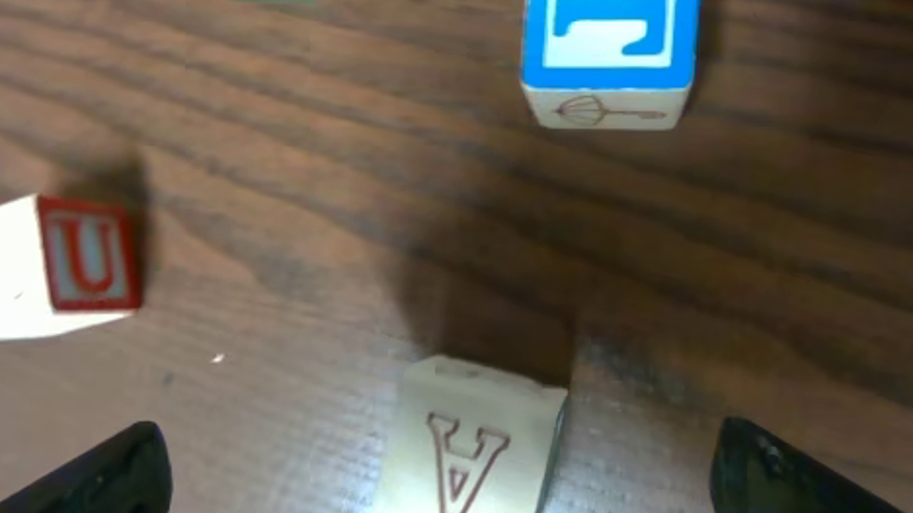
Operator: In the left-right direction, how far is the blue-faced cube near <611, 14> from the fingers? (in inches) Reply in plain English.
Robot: The left-right offset of the blue-faced cube near <611, 14> with respect to the end effector is 1.3 in right.
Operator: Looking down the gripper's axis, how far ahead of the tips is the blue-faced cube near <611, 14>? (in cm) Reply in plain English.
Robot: For the fingertips to be even with the blue-faced cube near <611, 14>, the arm must advance 4.8 cm.
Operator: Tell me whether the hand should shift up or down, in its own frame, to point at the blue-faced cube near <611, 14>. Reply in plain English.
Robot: In the gripper frame, the vertical direction toward the blue-faced cube near <611, 14> is up.
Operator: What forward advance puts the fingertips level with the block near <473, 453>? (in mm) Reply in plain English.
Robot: Projected onto the approach axis, the distance from the fingertips to the block near <473, 453> comes to 17 mm.
